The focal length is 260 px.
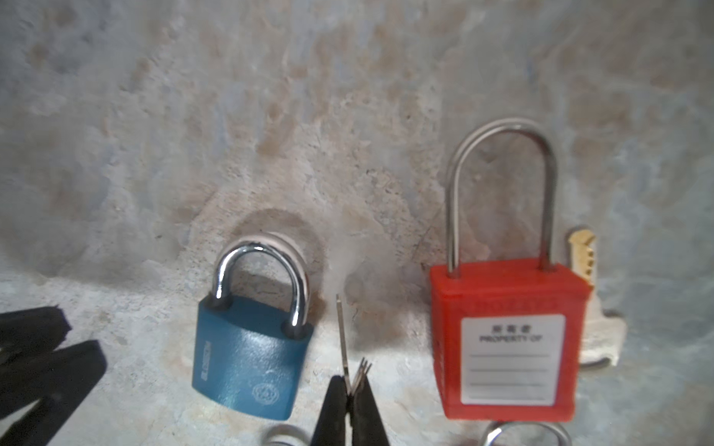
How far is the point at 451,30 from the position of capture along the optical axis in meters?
0.08

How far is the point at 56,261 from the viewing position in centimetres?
10.9

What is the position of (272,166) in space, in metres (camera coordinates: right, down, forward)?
(-0.031, -0.018, 0.092)

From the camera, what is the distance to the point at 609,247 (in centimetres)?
8.8

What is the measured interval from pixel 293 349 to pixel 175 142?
0.08m

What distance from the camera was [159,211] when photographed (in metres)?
0.10

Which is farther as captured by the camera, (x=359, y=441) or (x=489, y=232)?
(x=489, y=232)

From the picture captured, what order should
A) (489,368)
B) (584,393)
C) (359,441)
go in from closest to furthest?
(359,441) → (489,368) → (584,393)

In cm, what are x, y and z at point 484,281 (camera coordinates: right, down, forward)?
(3.8, 1.7, 7.9)

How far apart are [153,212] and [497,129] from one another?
127 mm

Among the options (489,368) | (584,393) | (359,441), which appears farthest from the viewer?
(584,393)

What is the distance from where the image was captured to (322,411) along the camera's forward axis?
70 mm

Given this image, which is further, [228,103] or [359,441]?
[228,103]

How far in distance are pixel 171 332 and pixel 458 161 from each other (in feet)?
0.45

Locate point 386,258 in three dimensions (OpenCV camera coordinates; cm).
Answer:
(1.0, 1.3, 9.6)

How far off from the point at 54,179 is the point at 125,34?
0.06 m

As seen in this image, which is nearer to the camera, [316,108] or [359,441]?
[359,441]

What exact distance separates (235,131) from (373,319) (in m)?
0.08

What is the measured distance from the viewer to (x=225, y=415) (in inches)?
4.76

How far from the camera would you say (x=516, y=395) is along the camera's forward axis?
0.08m

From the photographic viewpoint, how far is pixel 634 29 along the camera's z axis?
2.99 inches

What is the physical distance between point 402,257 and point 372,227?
1.5 centimetres

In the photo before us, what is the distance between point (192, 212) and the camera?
0.322 ft
